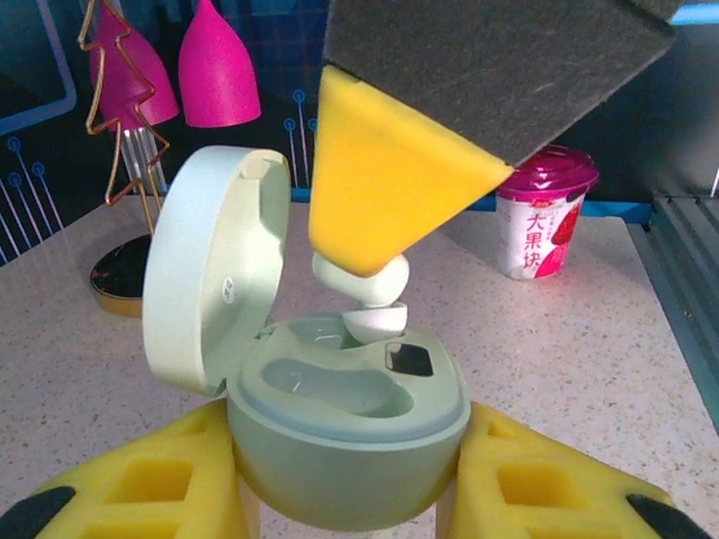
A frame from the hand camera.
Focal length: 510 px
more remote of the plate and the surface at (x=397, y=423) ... No plate in this image
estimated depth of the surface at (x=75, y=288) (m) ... 0.527
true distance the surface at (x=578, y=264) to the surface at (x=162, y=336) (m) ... 0.503
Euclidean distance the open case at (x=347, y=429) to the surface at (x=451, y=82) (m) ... 0.053
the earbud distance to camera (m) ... 0.106
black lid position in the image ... Not in this picture
